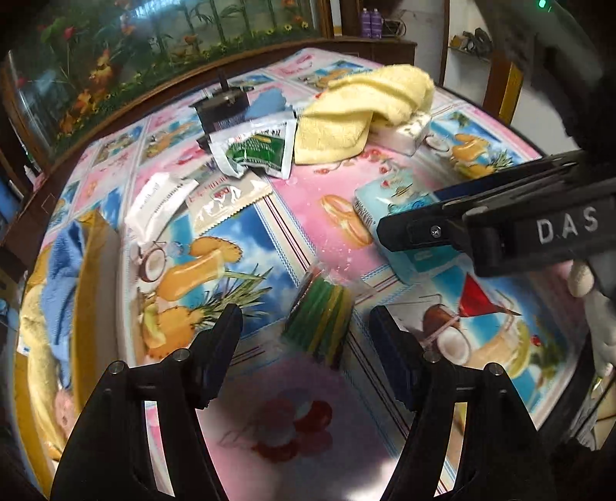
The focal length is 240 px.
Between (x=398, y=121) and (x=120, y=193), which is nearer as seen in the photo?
(x=398, y=121)

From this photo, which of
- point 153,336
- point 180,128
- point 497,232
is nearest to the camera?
point 497,232

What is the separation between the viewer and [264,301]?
136 millimetres

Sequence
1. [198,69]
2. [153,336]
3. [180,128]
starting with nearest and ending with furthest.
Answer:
1. [153,336]
2. [180,128]
3. [198,69]

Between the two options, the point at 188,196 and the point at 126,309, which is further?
the point at 188,196

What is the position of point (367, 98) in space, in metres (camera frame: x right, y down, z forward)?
(0.051, -0.125, 0.160)

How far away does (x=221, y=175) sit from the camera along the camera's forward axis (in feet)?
0.600

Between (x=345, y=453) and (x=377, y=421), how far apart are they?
0.076 ft

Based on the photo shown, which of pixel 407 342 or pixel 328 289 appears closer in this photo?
pixel 407 342

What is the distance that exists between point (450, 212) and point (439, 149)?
171 mm

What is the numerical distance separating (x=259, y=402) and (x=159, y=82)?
1.363 m

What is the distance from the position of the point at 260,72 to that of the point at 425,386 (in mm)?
634

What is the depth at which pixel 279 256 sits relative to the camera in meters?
0.152

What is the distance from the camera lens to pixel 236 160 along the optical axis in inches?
6.78

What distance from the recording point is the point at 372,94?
6.31 inches

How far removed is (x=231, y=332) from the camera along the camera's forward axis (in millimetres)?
96

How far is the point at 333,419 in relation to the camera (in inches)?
3.75

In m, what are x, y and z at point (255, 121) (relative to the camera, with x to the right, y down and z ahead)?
(-0.045, -0.118, 0.188)

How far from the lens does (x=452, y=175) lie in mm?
178

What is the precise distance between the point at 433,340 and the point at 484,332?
1.44 inches

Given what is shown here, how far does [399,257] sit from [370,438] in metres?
0.099

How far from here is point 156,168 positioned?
0.810ft

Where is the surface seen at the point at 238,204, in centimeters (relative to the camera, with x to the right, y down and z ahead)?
(-5.1, -3.7, 17.6)
